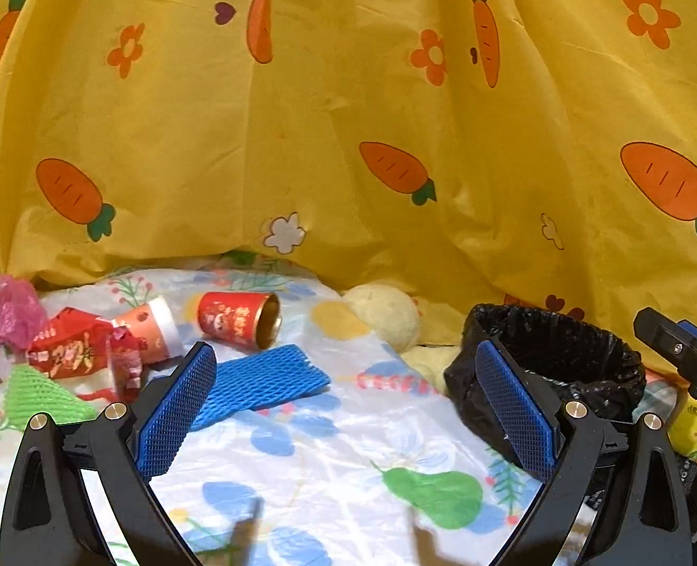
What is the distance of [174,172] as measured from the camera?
0.353 metres

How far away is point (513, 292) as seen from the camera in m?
0.534

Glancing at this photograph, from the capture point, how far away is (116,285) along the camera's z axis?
0.381 metres

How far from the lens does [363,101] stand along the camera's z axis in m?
0.465

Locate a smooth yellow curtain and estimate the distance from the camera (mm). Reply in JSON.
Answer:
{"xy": [351, 105], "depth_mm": 475}

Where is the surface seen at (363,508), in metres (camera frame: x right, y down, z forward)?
(0.012, 0.169, 0.196)

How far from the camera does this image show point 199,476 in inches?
7.67

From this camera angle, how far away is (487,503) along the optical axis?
19.5 centimetres

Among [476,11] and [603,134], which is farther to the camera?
[476,11]

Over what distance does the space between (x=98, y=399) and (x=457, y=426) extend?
31.7 centimetres

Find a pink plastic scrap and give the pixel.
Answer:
(13, 307)

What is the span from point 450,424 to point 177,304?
1.230ft

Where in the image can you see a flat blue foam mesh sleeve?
(261, 378)

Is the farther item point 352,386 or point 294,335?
point 294,335

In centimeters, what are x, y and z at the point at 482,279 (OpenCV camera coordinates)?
(25.7, -0.3, 57.8)

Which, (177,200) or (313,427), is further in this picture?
(177,200)

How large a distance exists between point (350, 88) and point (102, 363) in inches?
19.88

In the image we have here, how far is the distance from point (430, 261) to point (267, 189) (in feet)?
1.176

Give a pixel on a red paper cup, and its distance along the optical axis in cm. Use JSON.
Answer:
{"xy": [237, 318], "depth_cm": 33.0}

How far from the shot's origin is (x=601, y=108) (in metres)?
0.256

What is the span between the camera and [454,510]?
0.192 metres
